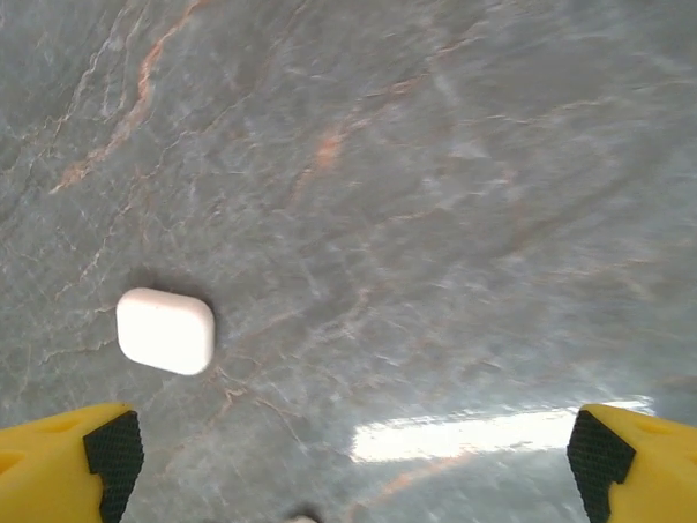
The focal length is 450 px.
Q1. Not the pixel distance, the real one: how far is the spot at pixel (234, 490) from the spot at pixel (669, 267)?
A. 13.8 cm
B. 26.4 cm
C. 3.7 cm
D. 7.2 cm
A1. B. 26.4 cm

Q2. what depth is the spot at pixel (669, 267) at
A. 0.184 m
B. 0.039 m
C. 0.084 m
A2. A. 0.184 m

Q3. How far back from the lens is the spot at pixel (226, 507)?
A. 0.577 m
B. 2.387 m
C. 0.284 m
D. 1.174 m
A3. C. 0.284 m

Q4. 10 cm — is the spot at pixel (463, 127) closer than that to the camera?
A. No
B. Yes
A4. A. No

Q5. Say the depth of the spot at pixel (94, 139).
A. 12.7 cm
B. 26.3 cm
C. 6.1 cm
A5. B. 26.3 cm

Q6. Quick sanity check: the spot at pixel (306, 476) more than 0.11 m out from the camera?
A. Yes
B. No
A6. A. Yes

